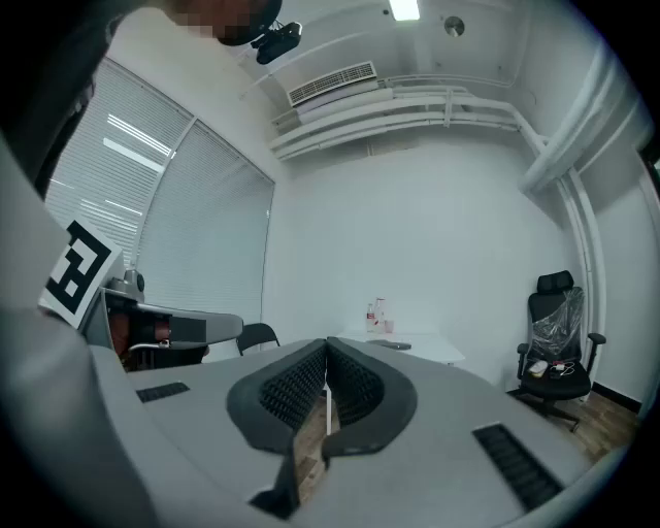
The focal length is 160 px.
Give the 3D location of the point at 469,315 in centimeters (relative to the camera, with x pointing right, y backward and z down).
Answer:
(118.4, -101.4, 45.0)

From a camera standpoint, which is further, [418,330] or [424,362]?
[418,330]

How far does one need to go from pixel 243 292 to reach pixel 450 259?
188.8 centimetres

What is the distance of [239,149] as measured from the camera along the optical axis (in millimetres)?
1255

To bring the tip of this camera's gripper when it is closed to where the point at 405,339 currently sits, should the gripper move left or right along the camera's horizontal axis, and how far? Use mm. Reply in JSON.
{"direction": "right", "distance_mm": 558}

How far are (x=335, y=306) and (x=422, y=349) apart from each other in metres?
0.86

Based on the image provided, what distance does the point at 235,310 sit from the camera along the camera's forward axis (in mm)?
1246

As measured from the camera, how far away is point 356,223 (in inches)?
61.29

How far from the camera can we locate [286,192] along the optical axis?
6.392 ft

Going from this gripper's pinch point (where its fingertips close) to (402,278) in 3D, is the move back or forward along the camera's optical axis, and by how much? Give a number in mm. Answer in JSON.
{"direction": "forward", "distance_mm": 1185}

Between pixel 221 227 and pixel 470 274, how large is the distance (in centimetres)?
219.7

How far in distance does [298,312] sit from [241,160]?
5.660 feet

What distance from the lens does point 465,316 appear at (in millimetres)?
1027

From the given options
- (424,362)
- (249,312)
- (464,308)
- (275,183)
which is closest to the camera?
(424,362)

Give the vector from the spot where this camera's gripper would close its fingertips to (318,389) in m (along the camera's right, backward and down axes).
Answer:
(0.000, 0.020, 0.031)

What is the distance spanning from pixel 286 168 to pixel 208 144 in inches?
43.38

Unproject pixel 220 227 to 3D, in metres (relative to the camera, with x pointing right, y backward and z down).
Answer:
(-0.938, -1.172, -0.296)

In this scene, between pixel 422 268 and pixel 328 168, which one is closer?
pixel 422 268

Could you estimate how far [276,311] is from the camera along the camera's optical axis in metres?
1.62

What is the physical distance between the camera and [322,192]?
180.1cm

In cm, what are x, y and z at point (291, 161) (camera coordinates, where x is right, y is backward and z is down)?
(-55.9, -204.9, -148.7)

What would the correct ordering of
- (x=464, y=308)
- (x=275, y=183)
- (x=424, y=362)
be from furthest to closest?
(x=275, y=183) → (x=464, y=308) → (x=424, y=362)

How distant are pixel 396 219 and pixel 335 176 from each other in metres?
0.93

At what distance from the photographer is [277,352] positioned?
3.30 inches

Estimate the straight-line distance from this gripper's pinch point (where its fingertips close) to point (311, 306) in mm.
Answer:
1516

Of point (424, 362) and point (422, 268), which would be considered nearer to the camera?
point (424, 362)

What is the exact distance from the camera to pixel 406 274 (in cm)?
128.4
